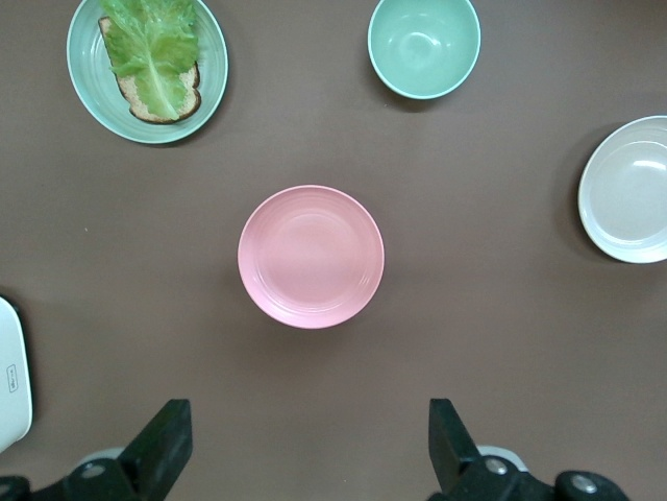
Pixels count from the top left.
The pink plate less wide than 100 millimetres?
No
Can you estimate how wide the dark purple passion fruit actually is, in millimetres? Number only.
No dark purple passion fruit in this image
